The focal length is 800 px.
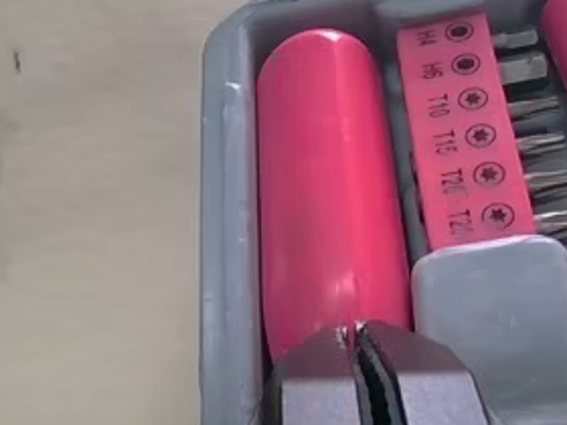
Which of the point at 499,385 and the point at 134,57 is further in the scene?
the point at 134,57

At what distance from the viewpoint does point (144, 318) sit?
0.139 m

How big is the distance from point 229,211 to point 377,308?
0.029m

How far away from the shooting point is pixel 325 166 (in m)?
0.124

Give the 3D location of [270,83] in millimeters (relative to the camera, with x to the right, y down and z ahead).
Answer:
(-2, -22, 138)

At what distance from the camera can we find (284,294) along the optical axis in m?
0.116

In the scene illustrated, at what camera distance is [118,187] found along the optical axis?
0.157 metres

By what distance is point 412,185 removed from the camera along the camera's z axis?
134 mm

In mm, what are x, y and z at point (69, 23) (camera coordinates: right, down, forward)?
(-49, -43, 187)

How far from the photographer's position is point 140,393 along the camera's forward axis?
0.131 metres

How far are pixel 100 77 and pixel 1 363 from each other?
66mm

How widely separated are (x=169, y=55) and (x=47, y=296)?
0.059m

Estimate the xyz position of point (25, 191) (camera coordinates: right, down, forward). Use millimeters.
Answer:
(-52, -4, 162)

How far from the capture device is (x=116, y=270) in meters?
0.146

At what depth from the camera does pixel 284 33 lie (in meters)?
0.146

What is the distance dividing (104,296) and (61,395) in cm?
1.9

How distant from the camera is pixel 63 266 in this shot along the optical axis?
0.150 metres

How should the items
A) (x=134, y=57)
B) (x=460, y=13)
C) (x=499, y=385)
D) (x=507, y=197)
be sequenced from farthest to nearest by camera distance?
1. (x=134, y=57)
2. (x=460, y=13)
3. (x=507, y=197)
4. (x=499, y=385)

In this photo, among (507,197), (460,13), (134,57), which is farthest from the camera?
(134,57)

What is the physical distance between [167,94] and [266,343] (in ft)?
0.229

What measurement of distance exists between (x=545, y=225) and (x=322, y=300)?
39 mm

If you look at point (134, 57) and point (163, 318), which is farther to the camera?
point (134, 57)
